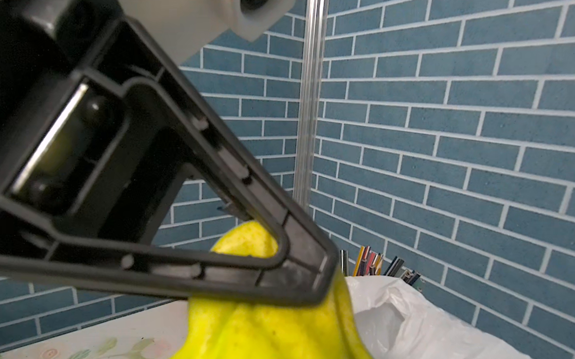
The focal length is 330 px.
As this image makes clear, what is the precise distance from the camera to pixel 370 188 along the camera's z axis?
2.324ft

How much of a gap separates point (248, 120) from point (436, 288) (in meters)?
0.487

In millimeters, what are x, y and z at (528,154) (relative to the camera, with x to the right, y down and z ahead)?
(335, -29, 496)

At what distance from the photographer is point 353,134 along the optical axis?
73.6 cm

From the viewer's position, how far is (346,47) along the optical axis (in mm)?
738

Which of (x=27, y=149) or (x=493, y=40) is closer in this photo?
(x=27, y=149)

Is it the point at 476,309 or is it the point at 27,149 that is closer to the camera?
the point at 27,149

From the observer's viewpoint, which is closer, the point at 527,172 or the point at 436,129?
the point at 527,172

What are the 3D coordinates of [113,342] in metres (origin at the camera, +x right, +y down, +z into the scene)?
(-0.291, 0.256, 0.505)

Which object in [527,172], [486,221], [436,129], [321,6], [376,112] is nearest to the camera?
[527,172]

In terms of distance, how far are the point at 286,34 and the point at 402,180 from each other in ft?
1.274

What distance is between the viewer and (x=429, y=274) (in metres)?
0.615

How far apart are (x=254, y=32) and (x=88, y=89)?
2.95 inches

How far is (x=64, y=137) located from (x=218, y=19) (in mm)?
77

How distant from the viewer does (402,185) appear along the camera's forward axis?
652 millimetres

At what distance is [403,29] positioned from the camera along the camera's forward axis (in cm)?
63.6

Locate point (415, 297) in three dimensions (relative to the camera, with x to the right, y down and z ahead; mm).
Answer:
(88, 78, 231)

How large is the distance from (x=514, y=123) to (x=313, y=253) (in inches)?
21.30

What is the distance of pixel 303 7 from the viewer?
769mm

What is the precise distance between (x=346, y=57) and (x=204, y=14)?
666 mm

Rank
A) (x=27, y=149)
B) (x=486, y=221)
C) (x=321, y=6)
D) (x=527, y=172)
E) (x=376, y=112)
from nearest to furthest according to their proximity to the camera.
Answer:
(x=27, y=149)
(x=527, y=172)
(x=486, y=221)
(x=376, y=112)
(x=321, y=6)

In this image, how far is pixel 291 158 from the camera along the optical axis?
83.2cm

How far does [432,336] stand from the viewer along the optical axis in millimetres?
202
